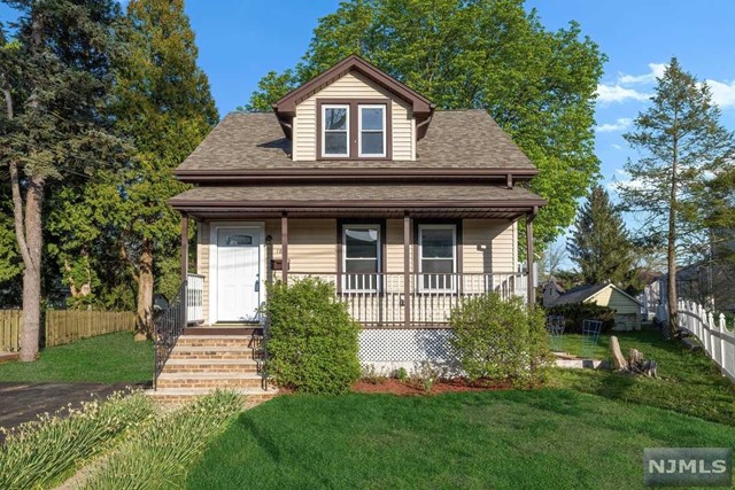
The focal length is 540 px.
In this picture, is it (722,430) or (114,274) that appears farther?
(114,274)

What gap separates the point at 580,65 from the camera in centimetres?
2286

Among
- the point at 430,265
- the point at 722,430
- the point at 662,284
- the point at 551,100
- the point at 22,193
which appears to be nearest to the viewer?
the point at 722,430

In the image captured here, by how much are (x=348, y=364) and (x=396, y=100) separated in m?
6.99

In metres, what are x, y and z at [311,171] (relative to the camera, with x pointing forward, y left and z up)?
(12.54, 1.30, 1.72)

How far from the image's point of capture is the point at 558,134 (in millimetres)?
21766

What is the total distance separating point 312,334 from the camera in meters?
9.41

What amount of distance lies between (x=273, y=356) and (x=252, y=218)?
170 inches

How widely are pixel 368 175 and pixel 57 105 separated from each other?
33.2 feet

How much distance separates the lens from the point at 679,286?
34.5 meters

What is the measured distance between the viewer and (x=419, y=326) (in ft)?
35.5

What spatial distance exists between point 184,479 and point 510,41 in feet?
70.8

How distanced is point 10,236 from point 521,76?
62.1 ft

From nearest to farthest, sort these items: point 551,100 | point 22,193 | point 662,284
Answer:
point 22,193 < point 551,100 < point 662,284

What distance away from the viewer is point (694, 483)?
4957 mm

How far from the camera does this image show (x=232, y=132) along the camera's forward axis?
599 inches

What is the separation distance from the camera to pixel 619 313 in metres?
26.6

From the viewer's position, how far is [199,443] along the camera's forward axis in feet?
19.2

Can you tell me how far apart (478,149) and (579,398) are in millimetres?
7232

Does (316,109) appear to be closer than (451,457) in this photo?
No

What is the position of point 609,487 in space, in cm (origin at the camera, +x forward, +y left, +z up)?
(485, -219, -220)

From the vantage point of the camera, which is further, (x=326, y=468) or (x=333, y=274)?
(x=333, y=274)

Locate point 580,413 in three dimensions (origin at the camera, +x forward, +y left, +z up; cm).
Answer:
(755, -301, -238)
